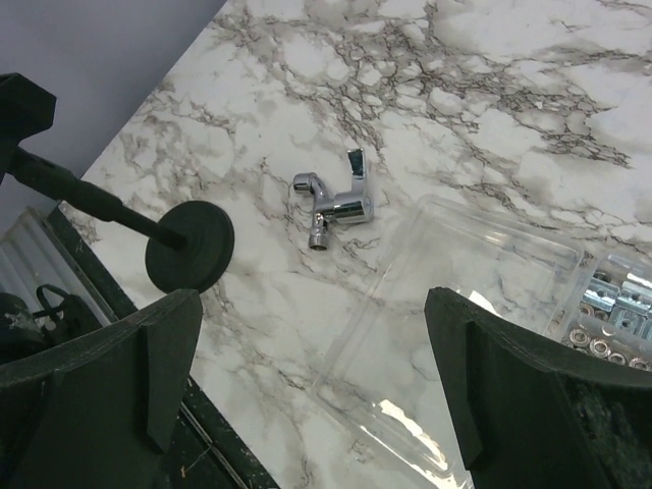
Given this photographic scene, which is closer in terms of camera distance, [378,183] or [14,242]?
[378,183]

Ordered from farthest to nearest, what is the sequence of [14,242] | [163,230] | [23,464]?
[14,242] > [163,230] > [23,464]

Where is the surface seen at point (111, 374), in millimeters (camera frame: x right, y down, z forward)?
(-48, 28, 88)

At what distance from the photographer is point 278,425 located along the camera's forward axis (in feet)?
1.130

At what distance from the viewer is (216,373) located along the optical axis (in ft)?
1.253

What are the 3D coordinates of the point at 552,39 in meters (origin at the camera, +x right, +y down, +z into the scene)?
(0.210, -0.195, 0.371)

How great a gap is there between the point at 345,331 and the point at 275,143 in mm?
228

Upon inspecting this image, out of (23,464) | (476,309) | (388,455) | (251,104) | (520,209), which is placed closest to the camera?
(23,464)

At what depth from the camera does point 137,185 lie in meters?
0.511

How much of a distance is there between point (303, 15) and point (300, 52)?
0.197 ft

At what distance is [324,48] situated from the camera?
18.56 inches

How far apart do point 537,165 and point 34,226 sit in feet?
2.097

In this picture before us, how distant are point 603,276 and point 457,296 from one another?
22.7 centimetres

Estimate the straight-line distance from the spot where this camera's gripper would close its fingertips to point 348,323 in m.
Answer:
0.210

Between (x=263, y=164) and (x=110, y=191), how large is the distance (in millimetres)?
231

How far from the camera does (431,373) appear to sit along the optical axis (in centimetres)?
31.4

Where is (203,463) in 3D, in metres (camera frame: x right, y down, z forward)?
(-0.114, 0.196, 0.359)

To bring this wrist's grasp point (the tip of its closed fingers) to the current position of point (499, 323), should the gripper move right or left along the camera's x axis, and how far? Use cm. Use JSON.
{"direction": "right", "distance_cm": 5.0}

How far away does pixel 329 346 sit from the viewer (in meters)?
0.351

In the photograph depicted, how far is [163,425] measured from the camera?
0.375ft

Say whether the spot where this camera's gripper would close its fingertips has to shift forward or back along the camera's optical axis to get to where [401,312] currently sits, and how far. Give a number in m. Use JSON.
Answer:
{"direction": "forward", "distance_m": 0.189}

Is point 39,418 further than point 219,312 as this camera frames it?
No

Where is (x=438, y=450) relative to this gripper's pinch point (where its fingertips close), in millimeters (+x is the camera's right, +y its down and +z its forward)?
(88, 132, 146)

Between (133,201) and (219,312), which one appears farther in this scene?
(133,201)

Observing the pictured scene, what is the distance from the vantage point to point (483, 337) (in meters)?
0.097

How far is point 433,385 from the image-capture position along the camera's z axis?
31.1cm
